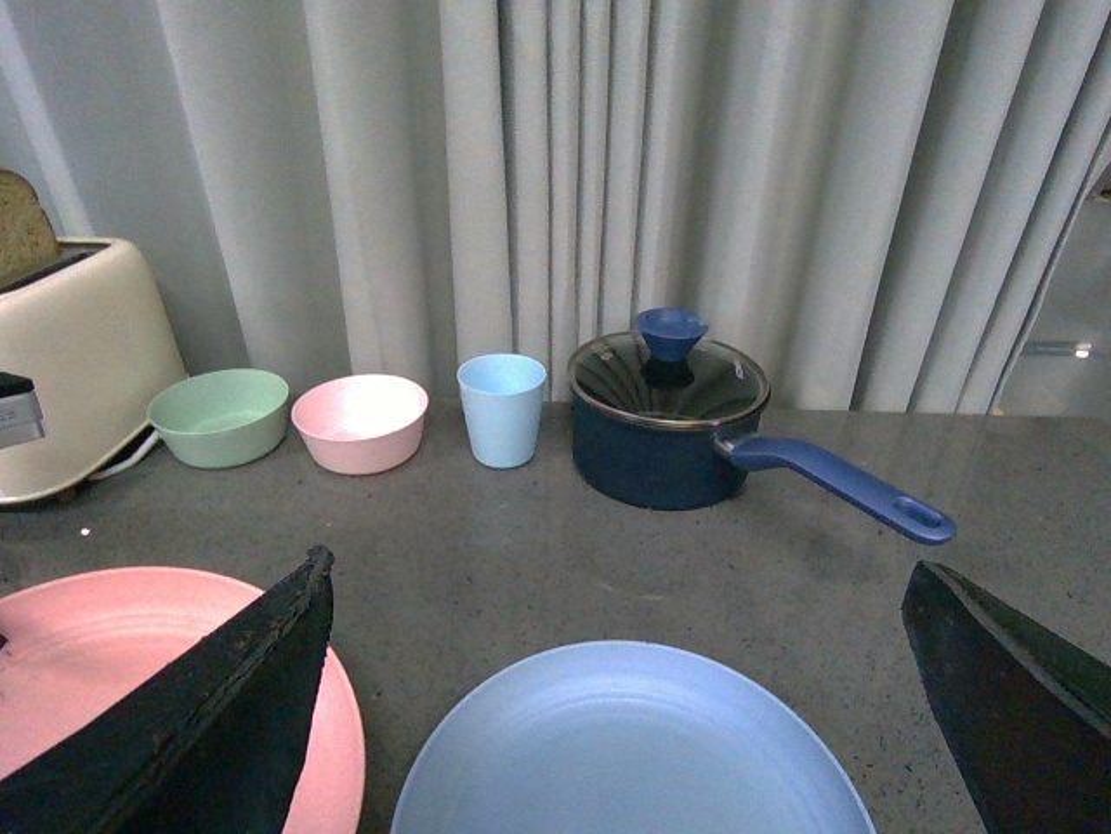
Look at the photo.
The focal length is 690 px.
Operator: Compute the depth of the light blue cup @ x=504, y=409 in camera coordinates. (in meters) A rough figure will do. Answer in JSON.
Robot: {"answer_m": 0.57}
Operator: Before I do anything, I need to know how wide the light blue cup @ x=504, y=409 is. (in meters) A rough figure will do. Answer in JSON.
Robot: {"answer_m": 0.07}
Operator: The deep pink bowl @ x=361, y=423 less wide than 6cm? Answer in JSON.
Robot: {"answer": false}
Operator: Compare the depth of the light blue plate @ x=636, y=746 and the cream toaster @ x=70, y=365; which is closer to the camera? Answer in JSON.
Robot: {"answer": "light blue plate"}
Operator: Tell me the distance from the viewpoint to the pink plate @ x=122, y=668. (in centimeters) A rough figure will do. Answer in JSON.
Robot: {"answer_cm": 40}
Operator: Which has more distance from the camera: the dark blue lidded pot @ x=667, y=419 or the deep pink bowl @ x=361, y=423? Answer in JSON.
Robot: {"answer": "deep pink bowl"}
